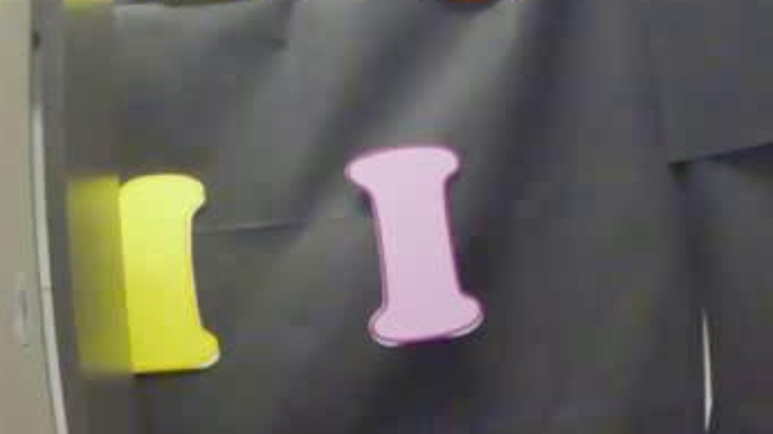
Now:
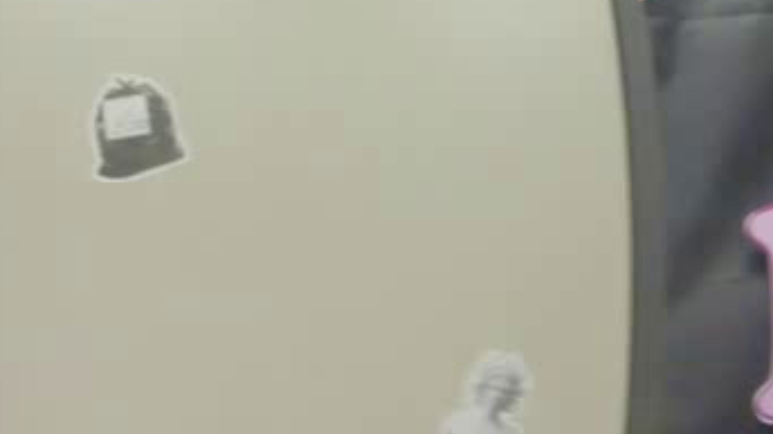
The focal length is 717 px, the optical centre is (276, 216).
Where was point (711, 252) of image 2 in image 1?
[319, 198]
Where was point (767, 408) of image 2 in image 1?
[383, 332]
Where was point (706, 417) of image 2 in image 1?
[326, 343]
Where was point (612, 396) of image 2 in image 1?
[43, 310]
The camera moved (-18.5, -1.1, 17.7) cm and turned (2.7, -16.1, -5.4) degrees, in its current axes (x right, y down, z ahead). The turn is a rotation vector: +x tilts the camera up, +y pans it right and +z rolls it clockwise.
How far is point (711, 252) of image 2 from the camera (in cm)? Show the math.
Match in image 1: (319, 198)
Lens distortion: too large to triangulate
Depth ≈ 71.3 cm
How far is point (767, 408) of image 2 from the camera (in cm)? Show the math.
Match in image 1: (383, 332)
Lens distortion: too large to triangulate
Depth ≈ 64.8 cm
